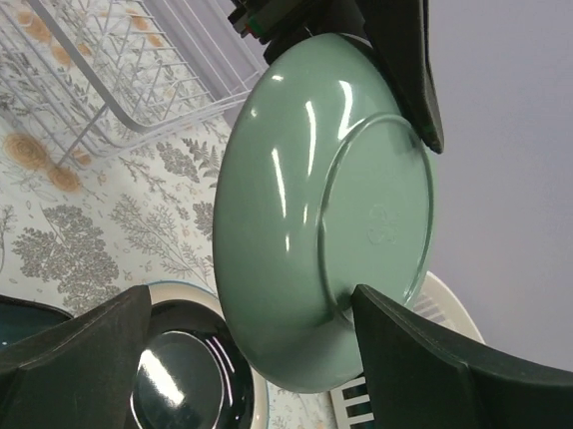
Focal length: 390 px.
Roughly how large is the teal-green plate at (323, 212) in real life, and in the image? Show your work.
Physical size ≈ 13.6 cm
Opposite edges: (323, 35), (323, 390)
Size in pixels = 390 - 35 = 355 px
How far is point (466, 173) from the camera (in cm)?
60.7
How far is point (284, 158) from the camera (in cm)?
12.6
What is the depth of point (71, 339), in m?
0.091
